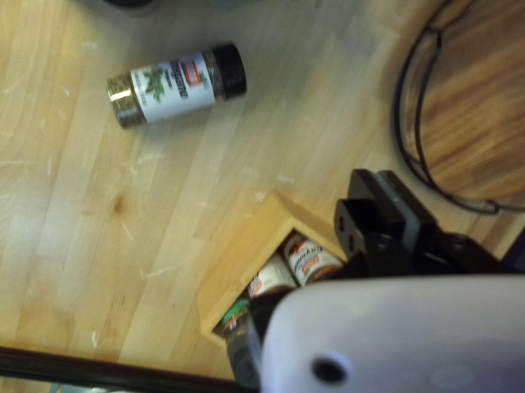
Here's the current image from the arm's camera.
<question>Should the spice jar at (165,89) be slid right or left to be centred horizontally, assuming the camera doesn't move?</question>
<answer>right</answer>
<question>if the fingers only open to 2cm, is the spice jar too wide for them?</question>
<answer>yes</answer>
